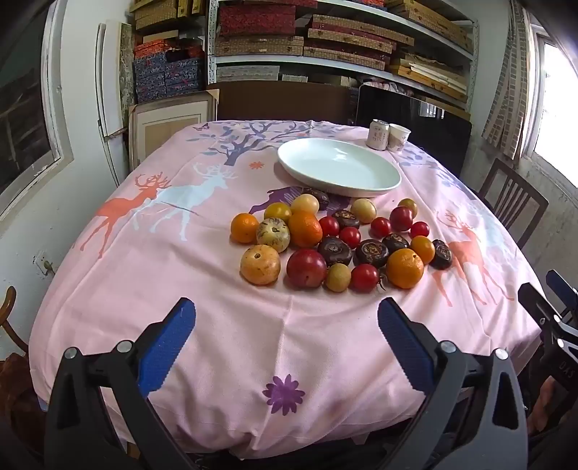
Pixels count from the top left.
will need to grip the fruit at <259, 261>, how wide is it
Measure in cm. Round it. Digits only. 4
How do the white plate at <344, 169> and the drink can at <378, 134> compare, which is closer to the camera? white plate
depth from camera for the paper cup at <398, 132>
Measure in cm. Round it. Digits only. 57
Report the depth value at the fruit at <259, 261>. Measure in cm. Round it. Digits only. 22
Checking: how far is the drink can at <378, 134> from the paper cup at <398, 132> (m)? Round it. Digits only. 0.07
